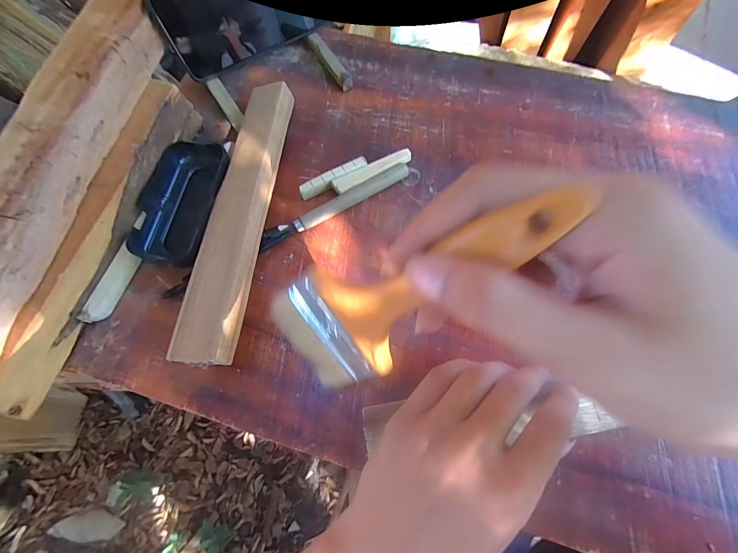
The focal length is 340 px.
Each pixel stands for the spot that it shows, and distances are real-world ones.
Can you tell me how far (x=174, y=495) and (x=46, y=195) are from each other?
108.8 cm

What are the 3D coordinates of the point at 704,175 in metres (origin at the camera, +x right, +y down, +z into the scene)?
(0.290, -0.087, 0.294)

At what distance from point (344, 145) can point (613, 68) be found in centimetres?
165.1

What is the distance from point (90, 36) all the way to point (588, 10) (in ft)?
5.623

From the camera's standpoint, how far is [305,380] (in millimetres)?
243

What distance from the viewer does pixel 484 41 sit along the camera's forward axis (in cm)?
148.6

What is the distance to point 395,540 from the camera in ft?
0.524

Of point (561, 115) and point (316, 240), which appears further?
point (561, 115)

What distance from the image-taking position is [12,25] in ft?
2.433

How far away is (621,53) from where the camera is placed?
1.342 metres

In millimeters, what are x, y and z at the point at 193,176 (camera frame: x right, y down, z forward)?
(-157, -89, 305)

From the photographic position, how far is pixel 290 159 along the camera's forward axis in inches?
12.29

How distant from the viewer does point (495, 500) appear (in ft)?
0.495

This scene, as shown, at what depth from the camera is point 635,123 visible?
0.319 m

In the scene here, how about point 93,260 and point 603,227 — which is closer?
point 603,227

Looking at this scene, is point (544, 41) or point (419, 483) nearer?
point (419, 483)

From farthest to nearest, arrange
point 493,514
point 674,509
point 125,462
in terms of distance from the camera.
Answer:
1. point 125,462
2. point 674,509
3. point 493,514

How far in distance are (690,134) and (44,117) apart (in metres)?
0.529

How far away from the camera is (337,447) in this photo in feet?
0.753

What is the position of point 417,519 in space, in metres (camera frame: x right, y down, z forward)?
(0.022, 0.114, 0.159)

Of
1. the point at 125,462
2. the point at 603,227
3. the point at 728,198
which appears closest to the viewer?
the point at 603,227

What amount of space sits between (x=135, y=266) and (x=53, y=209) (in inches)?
2.50

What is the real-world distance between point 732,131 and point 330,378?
0.421 metres
